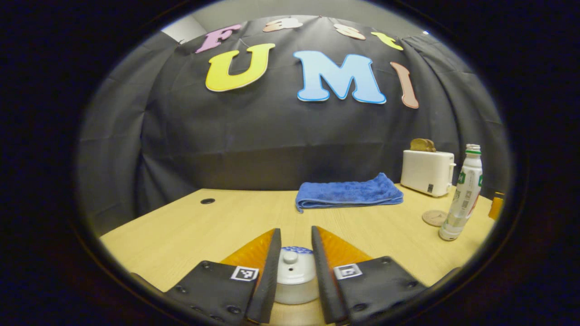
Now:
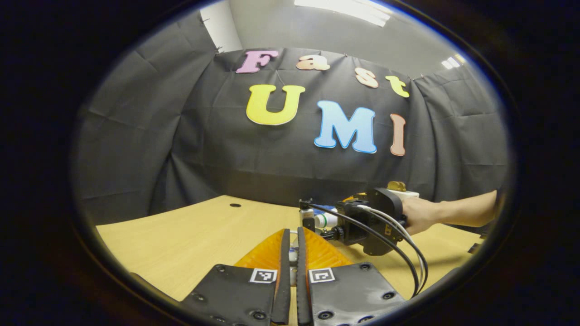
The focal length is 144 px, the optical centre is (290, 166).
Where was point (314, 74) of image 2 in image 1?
[285, 33]
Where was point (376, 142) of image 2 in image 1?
[383, 90]
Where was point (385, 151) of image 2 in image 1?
[396, 102]
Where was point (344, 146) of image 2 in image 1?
[341, 96]
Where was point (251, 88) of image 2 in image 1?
[211, 59]
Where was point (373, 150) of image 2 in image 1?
[382, 100]
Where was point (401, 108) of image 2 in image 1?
[399, 59]
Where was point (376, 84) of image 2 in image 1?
[362, 37]
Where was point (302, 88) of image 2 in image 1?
[272, 45]
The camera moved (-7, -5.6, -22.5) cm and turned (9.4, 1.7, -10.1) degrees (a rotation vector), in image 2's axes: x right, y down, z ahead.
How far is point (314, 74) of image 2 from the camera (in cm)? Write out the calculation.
Same point in image 1: (285, 33)
Lens distortion: too large to triangulate
Estimated depth ≈ 81.0 cm
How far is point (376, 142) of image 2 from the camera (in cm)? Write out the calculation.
Same point in image 1: (383, 90)
Lens distortion: too large to triangulate
Estimated depth ≈ 73.9 cm
